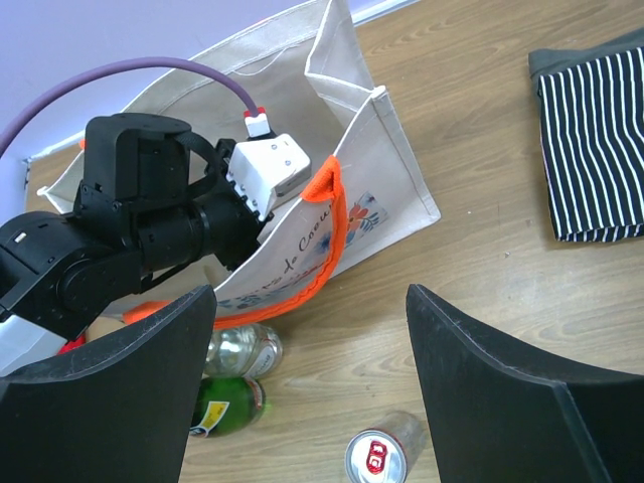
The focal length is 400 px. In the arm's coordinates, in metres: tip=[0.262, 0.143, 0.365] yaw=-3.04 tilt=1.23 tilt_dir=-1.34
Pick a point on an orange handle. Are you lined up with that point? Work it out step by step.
Orange handle: pixel (325, 188)
Going straight down, the gripper lands at: (427, 353)
Offset right in the picture ≈ -0.035 m
Offset up in the picture ≈ 0.107 m
Picture right, in the arm's axes = (cos(yaw), sin(yaw)) = (cos(-3.04), sin(-3.04)) = (-0.995, -0.101)
Picture up, in the arm's axes = (-sin(yaw), cos(yaw)) = (0.101, -0.995)
Move = offset right × picture right + offset up × picture up = -0.035 × (-0.995, -0.101) + 0.107 × (0.101, -0.995) = (0.046, -0.103) m
Goal = tip + move = (0.262, 0.143) + (0.046, -0.103) = (0.308, 0.040) m
Distance to move = √(0.046² + (-0.103)²) = 0.113 m
Lined up (within 0.02 m)? 0.113 ≥ 0.02, so no
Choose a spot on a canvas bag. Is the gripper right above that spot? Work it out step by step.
Canvas bag: pixel (298, 60)
Going straight down, the gripper lands at: (427, 353)
Offset right in the picture ≈ -0.067 m
Offset up in the picture ≈ 0.255 m
Picture right, in the arm's axes = (cos(yaw), sin(yaw)) = (cos(-3.04), sin(-3.04)) = (-0.995, -0.101)
Picture up, in the arm's axes = (-sin(yaw), cos(yaw)) = (0.101, -0.995)
Move = offset right × picture right + offset up × picture up = -0.067 × (-0.995, -0.101) + 0.255 × (0.101, -0.995) = (0.092, -0.247) m
Goal = tip + move = (0.262, 0.143) + (0.092, -0.247) = (0.354, -0.104) m
Distance to move = √(0.092² + (-0.247)²) = 0.264 m
Lined up (within 0.02 m)? 0.264 ≥ 0.02, so no
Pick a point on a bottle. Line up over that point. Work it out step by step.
Bottle: pixel (228, 405)
Going straight down, the gripper lands at: (427, 353)
Offset right in the picture ≈ -0.202 m
Offset up in the picture ≈ -0.053 m
Picture right, in the arm's axes = (cos(yaw), sin(yaw)) = (cos(-3.04), sin(-3.04)) = (-0.995, -0.101)
Picture up, in the arm's axes = (-sin(yaw), cos(yaw)) = (0.101, -0.995)
Move = offset right × picture right + offset up × picture up = -0.202 × (-0.995, -0.101) + (-0.053) × (0.101, -0.995) = (0.196, 0.073) m
Goal = tip + move = (0.262, 0.143) + (0.196, 0.073) = (0.458, 0.216) m
Distance to move = √(0.196² + 0.073²) = 0.209 m
Lined up to begin with (within 0.02 m)? 0.209 ≥ 0.02, so no
